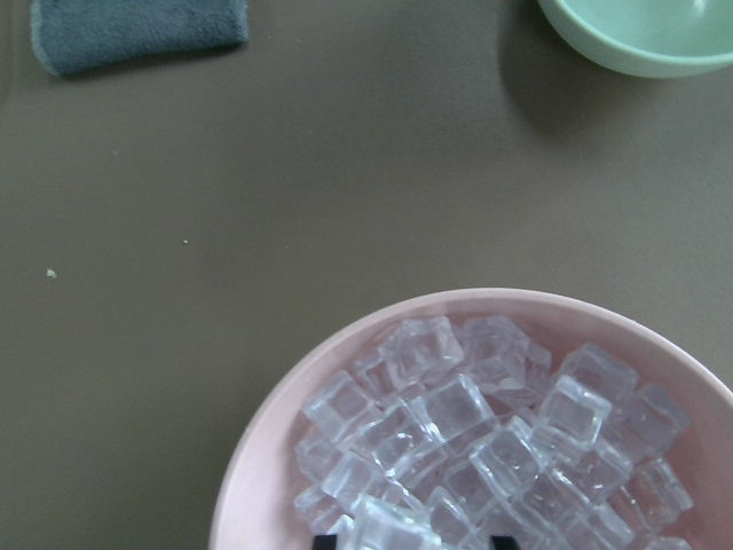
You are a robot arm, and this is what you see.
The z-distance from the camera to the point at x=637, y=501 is 8.5 in.
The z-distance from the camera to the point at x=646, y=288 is 10.5 in.
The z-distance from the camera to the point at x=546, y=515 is 8.6 in.
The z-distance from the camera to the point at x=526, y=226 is 10.8 in.
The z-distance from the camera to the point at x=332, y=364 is 8.1 in.
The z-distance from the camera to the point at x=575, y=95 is 10.9 in.
